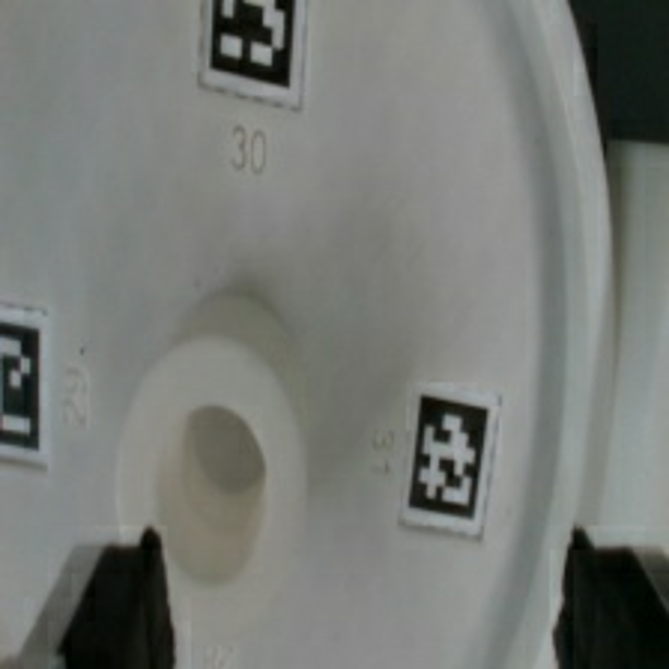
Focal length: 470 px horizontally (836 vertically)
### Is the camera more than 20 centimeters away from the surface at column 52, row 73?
no

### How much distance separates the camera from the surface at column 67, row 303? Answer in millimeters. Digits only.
125

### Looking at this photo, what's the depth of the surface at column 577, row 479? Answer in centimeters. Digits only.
12.9

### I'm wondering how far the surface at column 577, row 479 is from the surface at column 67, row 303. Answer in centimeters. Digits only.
14.0

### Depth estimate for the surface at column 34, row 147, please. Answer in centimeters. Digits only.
11.9

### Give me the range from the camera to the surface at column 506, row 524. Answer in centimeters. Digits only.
14.0

